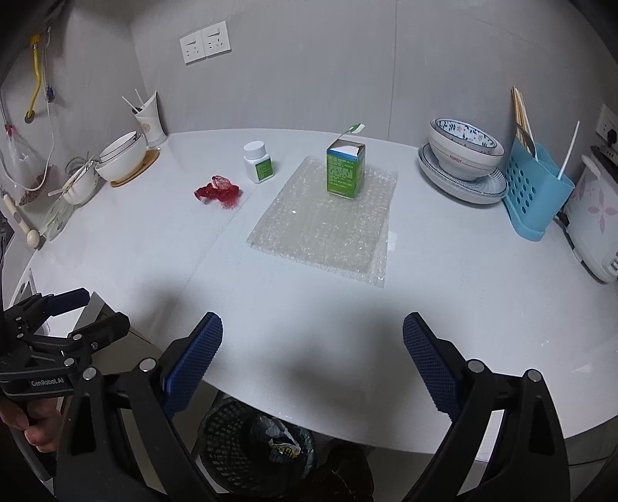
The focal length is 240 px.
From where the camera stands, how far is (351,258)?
0.293m

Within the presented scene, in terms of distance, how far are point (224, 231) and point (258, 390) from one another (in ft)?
0.757

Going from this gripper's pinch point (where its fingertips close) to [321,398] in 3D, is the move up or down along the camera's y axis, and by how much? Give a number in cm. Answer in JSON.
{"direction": "down", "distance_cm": 10.3}

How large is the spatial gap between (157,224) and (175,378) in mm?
398

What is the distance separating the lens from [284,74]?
0.426 metres

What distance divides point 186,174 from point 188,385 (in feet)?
1.680

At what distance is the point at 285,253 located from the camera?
30.5cm

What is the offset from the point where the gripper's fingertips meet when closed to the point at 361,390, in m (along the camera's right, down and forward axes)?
(0.044, 0.097, 0.069)

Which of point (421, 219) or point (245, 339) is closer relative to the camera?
point (245, 339)

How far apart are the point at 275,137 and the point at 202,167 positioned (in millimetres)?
190

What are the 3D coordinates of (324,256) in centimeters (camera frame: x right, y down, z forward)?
(1.2, 0.6, 29.7)

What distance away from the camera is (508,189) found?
31.9 centimetres

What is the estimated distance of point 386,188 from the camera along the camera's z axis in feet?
1.233

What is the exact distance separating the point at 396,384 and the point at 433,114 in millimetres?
487

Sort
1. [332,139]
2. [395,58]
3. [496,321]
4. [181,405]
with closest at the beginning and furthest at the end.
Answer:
[181,405] < [496,321] < [395,58] < [332,139]

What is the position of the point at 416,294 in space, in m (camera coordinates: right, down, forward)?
(0.120, 0.049, 0.258)

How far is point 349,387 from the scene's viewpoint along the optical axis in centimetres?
20.2

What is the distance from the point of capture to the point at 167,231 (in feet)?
1.152

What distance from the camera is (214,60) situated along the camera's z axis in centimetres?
41.9

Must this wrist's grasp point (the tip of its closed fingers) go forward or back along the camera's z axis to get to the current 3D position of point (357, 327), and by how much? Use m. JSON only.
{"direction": "forward", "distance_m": 0.111}

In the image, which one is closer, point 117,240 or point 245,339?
point 245,339

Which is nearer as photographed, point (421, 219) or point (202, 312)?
point (202, 312)

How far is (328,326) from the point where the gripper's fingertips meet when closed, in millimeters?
122

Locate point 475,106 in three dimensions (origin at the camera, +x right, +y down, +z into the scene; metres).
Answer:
(0.325, -0.293, 0.332)

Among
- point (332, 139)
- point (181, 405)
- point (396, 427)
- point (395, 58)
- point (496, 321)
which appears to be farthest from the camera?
point (332, 139)

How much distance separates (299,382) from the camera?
20.8 cm

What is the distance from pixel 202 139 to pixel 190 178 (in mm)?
227
